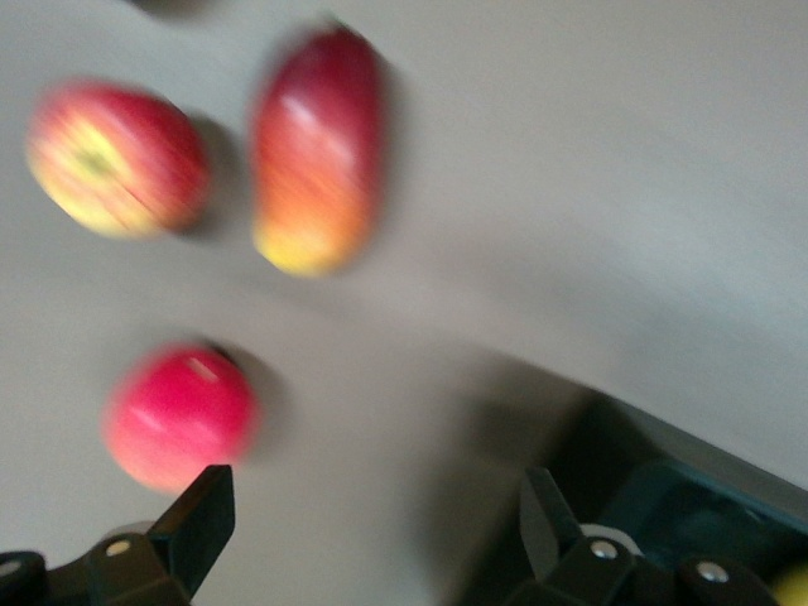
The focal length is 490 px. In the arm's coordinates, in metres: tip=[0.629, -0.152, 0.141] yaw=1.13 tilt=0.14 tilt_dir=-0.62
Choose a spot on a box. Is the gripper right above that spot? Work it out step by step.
Box: at (657, 506)
Spot straight below the gripper: (396, 356)
Error right in the image ≈ 0.172 m
Error up in the image ≈ -0.108 m
Image right, in the arm's axes = (cos(yaw), sin(yaw)) = (cos(1.13), sin(1.13)) = (0.427, 0.904)
Image up, in the arm's axes = (-sin(yaw), cos(yaw)) = (-0.904, 0.427)
Move = error right × image right + error up × image up = 0.172 × (0.427, 0.904) + (-0.108) × (-0.904, 0.427) = (0.171, 0.109) m
Goal = tip + move = (0.629, -0.152) + (0.171, 0.109) = (0.800, -0.043) m
Distance to move = √(0.171² + 0.109²) = 0.203 m
Lined up (within 0.02 m)? 0.203 ≥ 0.02, so no
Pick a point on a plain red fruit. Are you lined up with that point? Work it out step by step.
Plain red fruit: at (181, 417)
Spot straight below the gripper: (396, 356)
Error right in the image ≈ -0.110 m
Error up in the image ≈ -0.012 m
Image right, in the arm's axes = (cos(yaw), sin(yaw)) = (cos(1.13), sin(1.13)) = (0.427, 0.904)
Image up, in the arm's axes = (-sin(yaw), cos(yaw)) = (-0.904, 0.427)
Move = error right × image right + error up × image up = -0.110 × (0.427, 0.904) + (-0.012) × (-0.904, 0.427) = (-0.036, -0.105) m
Goal = tip + move = (0.629, -0.152) + (-0.036, -0.105) = (0.593, -0.257) m
Distance to move = √((-0.036)² + (-0.105)²) = 0.111 m
Lined up (within 0.02 m)? 0.111 ≥ 0.02, so no
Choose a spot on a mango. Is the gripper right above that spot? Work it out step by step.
Mango: at (317, 150)
Spot straight below the gripper: (396, 356)
Error right in the image ≈ -0.030 m
Error up in the image ≈ 0.118 m
Image right, in the arm's axes = (cos(yaw), sin(yaw)) = (cos(1.13), sin(1.13)) = (0.427, 0.904)
Image up, in the arm's axes = (-sin(yaw), cos(yaw)) = (-0.904, 0.427)
Move = error right × image right + error up × image up = -0.030 × (0.427, 0.904) + 0.118 × (-0.904, 0.427) = (-0.119, 0.023) m
Goal = tip + move = (0.629, -0.152) + (-0.119, 0.023) = (0.510, -0.129) m
Distance to move = √((-0.119)² + 0.023²) = 0.121 m
Lined up (within 0.02 m)? 0.121 ≥ 0.02, so no
